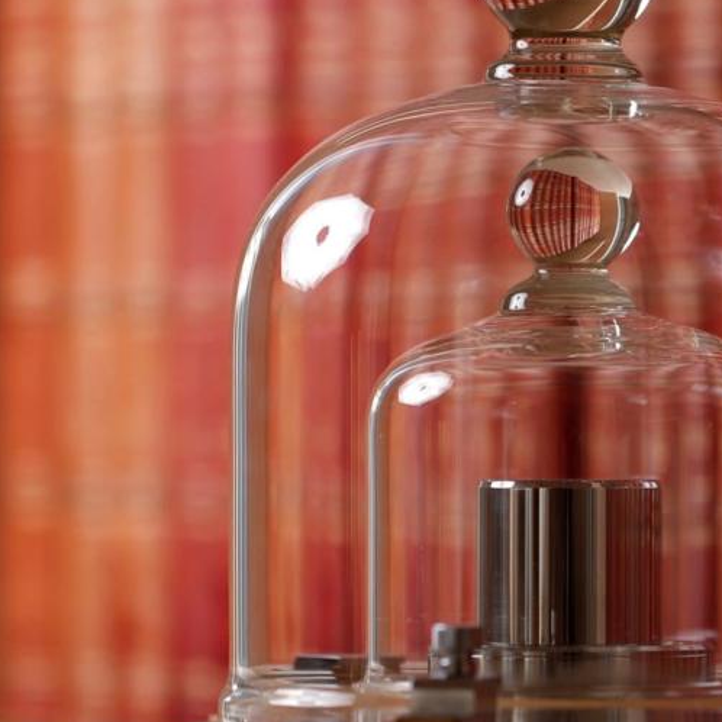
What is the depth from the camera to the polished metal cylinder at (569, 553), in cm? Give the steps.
Opposite edges: (477, 564), (661, 563)
Real span across the view ≈ 4.0 cm
Apparent span = √((661 − 477)² + (564 − 563)²) = 184 px
Focal length ≈ 4990 px
Depth = focal length × real span ÷ apparent span = 4990 × 4.0 ÷ 184 = 108.5 cm
